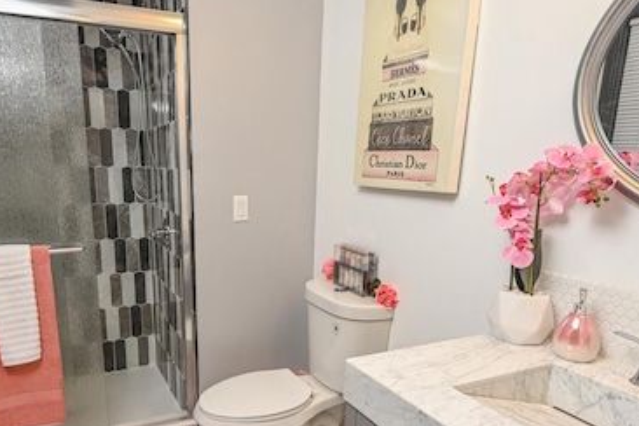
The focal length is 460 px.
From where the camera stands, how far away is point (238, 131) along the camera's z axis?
6.22ft

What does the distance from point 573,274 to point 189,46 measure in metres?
1.47

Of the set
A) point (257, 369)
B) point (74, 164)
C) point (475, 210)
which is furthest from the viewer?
point (257, 369)

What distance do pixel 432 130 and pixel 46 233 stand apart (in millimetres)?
1431

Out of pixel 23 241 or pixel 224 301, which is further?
pixel 224 301

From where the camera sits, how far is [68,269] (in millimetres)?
1703

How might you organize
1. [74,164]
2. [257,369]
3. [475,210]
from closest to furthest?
1. [475,210]
2. [74,164]
3. [257,369]

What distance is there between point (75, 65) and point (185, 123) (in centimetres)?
46

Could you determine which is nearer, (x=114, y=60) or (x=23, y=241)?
(x=23, y=241)

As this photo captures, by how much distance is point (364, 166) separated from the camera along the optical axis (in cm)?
178

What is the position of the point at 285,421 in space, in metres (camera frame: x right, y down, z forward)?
(-0.13, 0.75, 1.55)

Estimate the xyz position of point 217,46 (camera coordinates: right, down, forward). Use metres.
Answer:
(-0.41, -0.63, 1.82)

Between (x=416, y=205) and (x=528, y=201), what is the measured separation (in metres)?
0.46

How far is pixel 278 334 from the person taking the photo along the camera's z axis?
2082mm

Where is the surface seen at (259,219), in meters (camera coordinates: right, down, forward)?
(-0.28, 0.04, 1.98)

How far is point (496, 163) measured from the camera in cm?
134

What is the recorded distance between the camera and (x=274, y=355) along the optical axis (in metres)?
2.09

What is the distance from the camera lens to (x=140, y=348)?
254 cm

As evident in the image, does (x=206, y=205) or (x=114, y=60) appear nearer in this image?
(x=206, y=205)

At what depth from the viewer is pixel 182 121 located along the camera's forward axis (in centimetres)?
180

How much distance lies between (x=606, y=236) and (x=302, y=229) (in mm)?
1222

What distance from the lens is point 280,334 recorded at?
209 cm

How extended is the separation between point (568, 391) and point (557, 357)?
8cm
